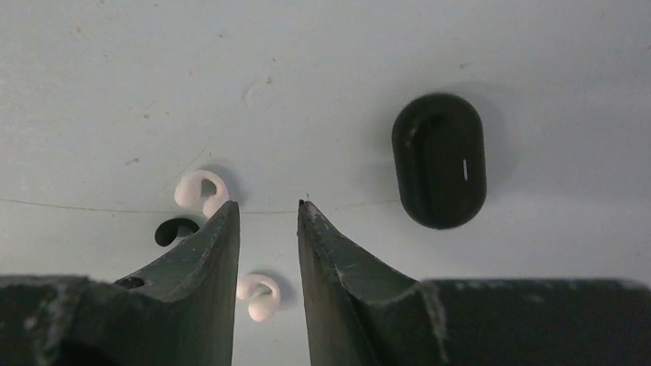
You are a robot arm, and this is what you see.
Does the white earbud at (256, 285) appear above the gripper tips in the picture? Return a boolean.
false
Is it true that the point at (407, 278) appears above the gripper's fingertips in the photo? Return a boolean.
false
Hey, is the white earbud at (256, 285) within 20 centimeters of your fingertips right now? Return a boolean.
true
